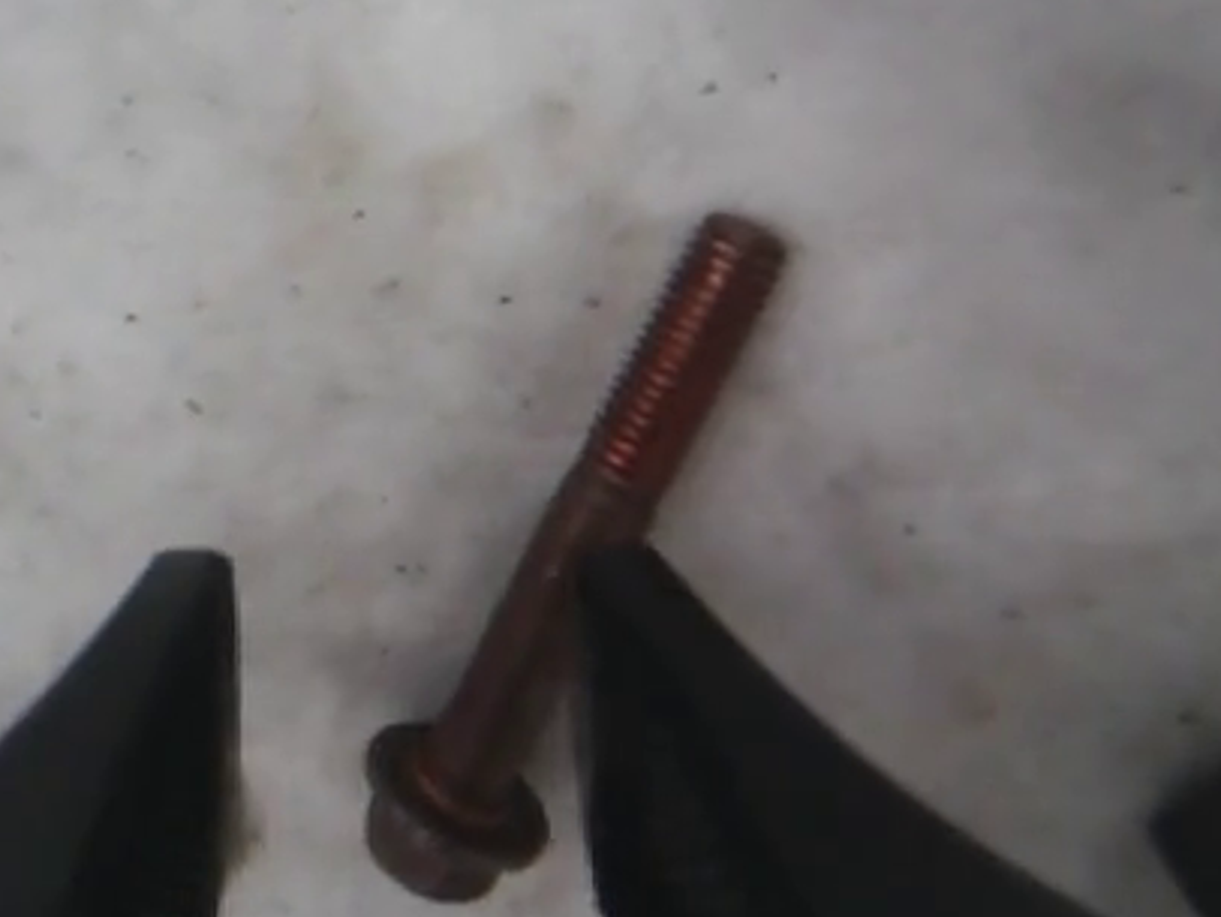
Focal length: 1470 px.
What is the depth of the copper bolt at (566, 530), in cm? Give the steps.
Real span ≈ 7.1 cm
Endpoints: (417, 890), (687, 243)
Apparent span = sqrt((687 - 417)^2 + (890 - 243)^2) = 701 px
Distance from the camera = focal length * real span / apparent span = 1470 * 7.1 / 701 = 14.9 cm
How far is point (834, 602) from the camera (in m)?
0.152
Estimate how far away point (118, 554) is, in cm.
16.2
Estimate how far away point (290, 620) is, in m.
0.161
